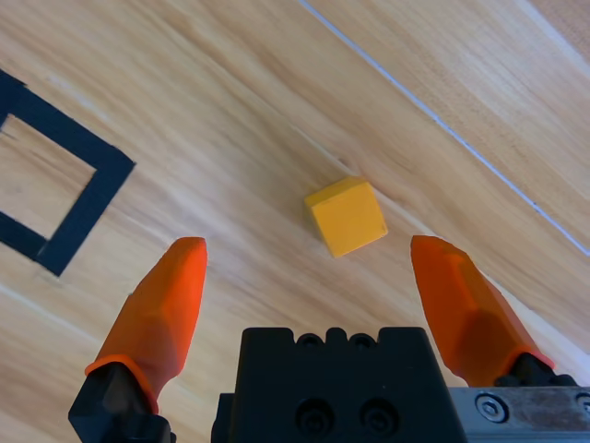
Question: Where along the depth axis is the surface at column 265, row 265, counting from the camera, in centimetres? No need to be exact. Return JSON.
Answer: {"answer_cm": 27}

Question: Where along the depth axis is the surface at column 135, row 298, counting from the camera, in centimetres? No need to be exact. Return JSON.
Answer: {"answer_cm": 10}

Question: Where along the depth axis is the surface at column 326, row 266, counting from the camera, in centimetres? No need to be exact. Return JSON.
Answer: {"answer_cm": 28}

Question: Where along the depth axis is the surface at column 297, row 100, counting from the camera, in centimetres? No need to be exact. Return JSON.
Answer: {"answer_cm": 25}

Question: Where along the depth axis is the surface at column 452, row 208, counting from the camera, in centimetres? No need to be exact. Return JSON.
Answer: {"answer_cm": 28}

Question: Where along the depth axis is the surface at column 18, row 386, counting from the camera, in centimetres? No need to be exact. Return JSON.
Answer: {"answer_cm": 27}

